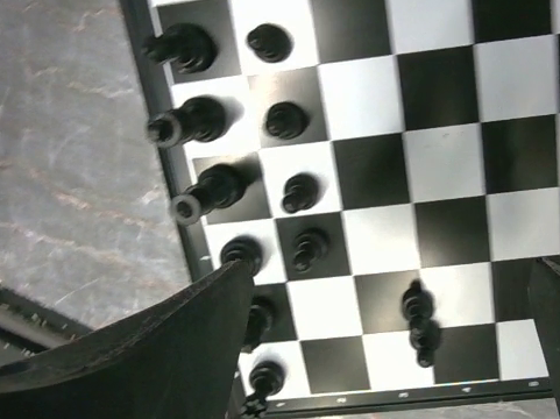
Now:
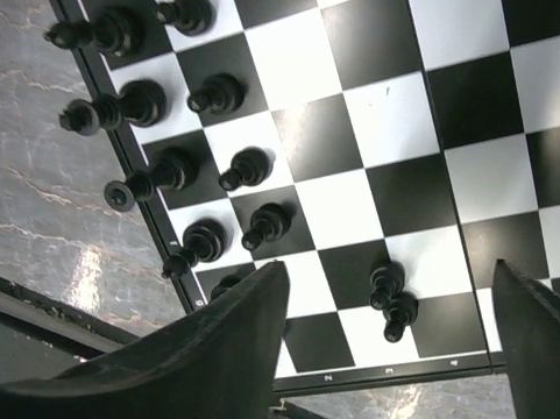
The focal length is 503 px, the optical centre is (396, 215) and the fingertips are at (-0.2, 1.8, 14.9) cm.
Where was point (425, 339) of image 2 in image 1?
[443, 366]
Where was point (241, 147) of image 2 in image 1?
[296, 171]
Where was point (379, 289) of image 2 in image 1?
[416, 316]
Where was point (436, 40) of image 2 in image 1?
[495, 97]
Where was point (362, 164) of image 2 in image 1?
[410, 199]
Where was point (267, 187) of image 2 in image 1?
[314, 212]
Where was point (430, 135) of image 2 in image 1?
[476, 180]
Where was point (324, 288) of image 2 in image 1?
[353, 311]
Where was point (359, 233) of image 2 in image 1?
[395, 262]
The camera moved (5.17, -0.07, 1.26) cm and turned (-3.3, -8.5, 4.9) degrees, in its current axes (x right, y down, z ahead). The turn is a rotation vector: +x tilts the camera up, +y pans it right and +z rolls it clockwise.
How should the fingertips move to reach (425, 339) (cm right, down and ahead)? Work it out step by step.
Match in image 1: (443, 366)
Lens distortion: small
Without the rotation = (443, 366) rotated by (3.3, 8.5, -4.9) degrees = (530, 331)
Shift in x = 530 - 425 = 105 px
Pixels from centre = 530 - 396 = 134 px
Depth = (focal length * move right - pixels from centre * move ahead) / shift = (503 * 5.17 - 134 * 1.26) / 105 = (2600.51 - 168.84) / 105 = 2431.67 / 105 = 23.2 cm
Right of the camera = (x - centre x) * depth / focal length = (425 - 396) * 23.2 / 503 = 1.3 cm
Down from the camera = (y - centre y) * depth / focal length = (339 - 215) * 23.2 / 503 = 5.7 cm
Offset = (right, down, depth) - fingertips = (1.3, 5.7, 23.2) - (-0.2, 1.8, 14.9) = (1.5, 3.9, 8.3) cm
Between the fingers? no
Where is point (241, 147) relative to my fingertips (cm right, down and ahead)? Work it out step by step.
Match in image 1: (296, 171)
Lens distortion: small
Without the rotation = (296, 171) rotated by (3.3, 8.5, -4.9) degrees = (367, 148)
Shift in x = 367 - 241 = 126 px
Pixels from centre = 367 - 396 = -29 px
Depth = (focal length * move right - pixels from centre * move ahead) / shift = (503 * 5.17 - (-29) * 1.26) / 126 = (2600.51 - (-36.54)) / 126 = 2637.05 / 126 = 20.9 cm
Right of the camera = (x - centre x) * depth / focal length = (241 - 396) * 20.9 / 503 = -6.4 cm
Down from the camera = (y - centre y) * depth / focal length = (147 - 215) * 20.9 / 503 = -2.8 cm
Offset = (right, down, depth) - fingertips = (-6.4, -2.8, 20.9) - (-0.2, 1.8, 14.9) = (-6.2, -4.6, 6.0) cm
Between the fingers? no
